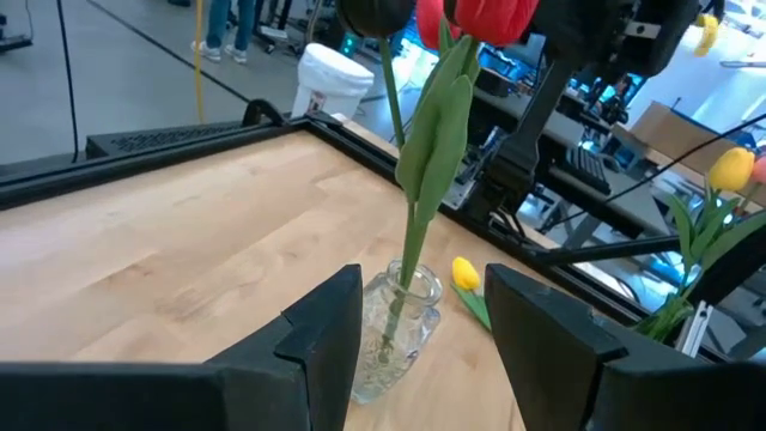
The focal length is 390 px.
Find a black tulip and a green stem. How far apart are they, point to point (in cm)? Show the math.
Black tulip: at (374, 18), depth: about 16.0 cm
Green stem: at (387, 58), depth: about 17.7 cm
Offset across the image: about 1.1 cm
Depth offset = 17.7 - 16.0 = 1.7 cm
Distance = sqrt(offset across the image^2 + depth offset^2) = sqrt(1.1^2 + 1.7^2) = 2.0 cm
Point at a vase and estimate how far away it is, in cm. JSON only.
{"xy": [395, 337], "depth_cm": 28.6}
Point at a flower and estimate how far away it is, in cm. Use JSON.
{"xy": [730, 172], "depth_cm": 40.1}
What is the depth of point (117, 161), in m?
0.432
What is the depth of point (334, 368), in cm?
7.6
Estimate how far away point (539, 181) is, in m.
1.139
